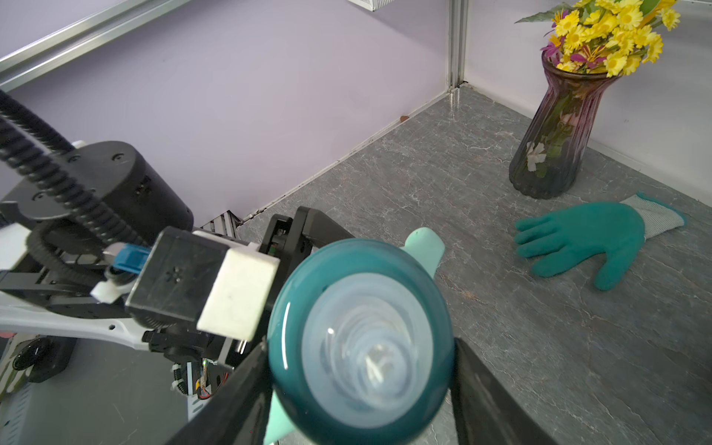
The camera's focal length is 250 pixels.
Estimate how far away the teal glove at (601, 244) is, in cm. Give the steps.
Real size ≈ 13.2 cm
Opposite edges: (594, 202), (610, 288)
Size in pixels = sqrt((610 - 594)^2 + (288 - 202)^2) = 87 px
Distance from the camera = focal length * real size / size in pixels = 250 * 13.2 / 87 = 37.9 cm
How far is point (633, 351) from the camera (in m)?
0.30
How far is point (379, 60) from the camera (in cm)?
58.6
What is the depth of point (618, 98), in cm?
41.3
